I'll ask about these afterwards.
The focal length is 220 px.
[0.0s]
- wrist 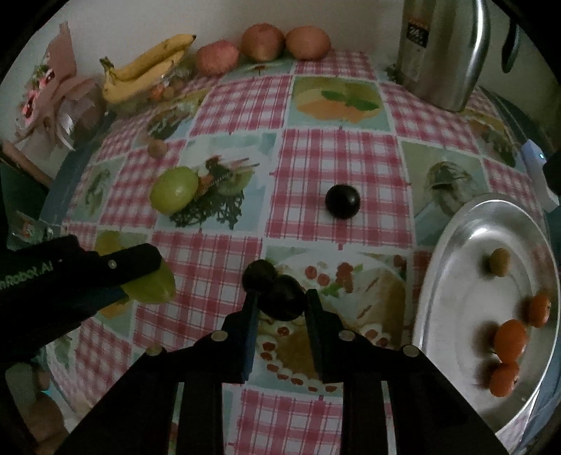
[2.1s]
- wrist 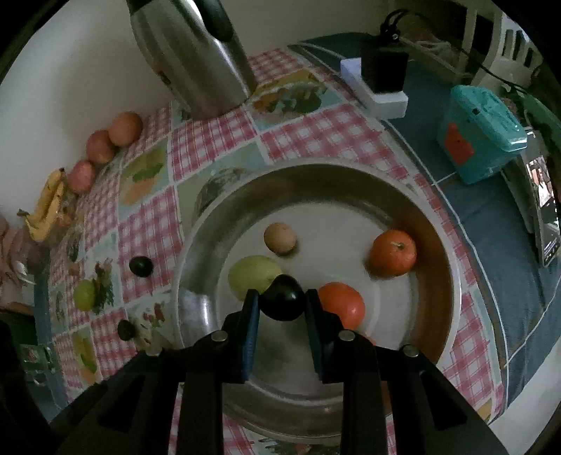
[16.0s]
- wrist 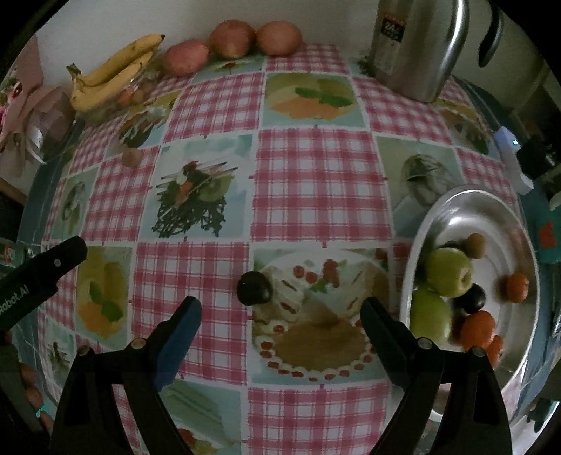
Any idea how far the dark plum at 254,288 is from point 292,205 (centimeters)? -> 7.8
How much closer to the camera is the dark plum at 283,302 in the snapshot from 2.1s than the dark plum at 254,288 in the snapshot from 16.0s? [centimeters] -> 3.8
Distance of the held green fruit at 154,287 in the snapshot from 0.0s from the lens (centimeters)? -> 11.5
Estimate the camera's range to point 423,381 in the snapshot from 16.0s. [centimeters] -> 4.8
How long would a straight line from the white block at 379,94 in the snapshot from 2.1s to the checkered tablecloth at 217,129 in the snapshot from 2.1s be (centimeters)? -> 21.0
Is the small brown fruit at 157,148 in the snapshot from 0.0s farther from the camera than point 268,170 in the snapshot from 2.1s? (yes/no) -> yes
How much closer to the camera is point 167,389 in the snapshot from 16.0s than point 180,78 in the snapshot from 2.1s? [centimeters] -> 5.1
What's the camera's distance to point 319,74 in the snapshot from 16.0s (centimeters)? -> 23.0
